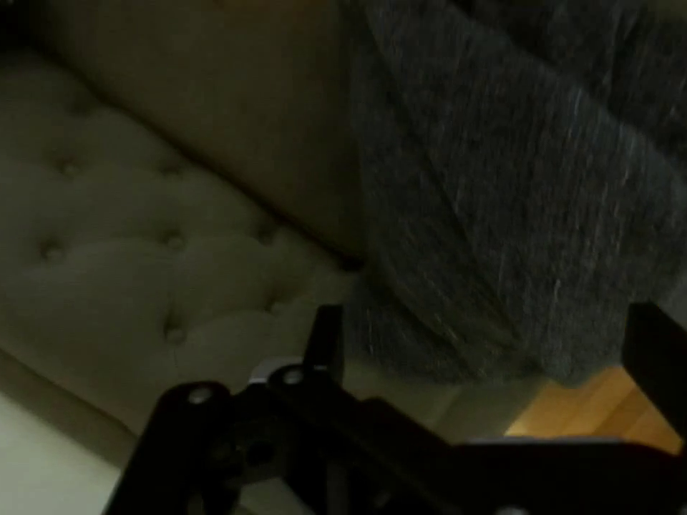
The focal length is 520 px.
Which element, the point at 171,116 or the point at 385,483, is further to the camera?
the point at 171,116

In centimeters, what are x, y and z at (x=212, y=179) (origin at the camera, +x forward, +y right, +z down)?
(72.8, -17.5, -10.5)

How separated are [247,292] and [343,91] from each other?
250mm

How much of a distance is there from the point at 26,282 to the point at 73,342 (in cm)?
7.7

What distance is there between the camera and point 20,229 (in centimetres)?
57.6

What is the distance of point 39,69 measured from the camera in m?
0.738

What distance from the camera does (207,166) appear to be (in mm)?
732

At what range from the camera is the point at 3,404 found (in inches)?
22.83

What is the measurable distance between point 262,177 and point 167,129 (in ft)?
0.539

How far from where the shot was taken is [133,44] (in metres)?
0.711

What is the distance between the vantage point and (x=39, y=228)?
1.915 feet

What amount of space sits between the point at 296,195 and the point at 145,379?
268 mm

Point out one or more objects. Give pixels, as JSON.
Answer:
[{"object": "cloth", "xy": [534, 199]}]

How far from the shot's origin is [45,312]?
1.778 feet

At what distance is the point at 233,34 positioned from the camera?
606mm

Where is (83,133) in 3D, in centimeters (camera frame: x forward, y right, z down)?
(70.2, -33.0, -15.9)

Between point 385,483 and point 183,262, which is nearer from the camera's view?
point 385,483

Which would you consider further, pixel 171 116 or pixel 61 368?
pixel 171 116
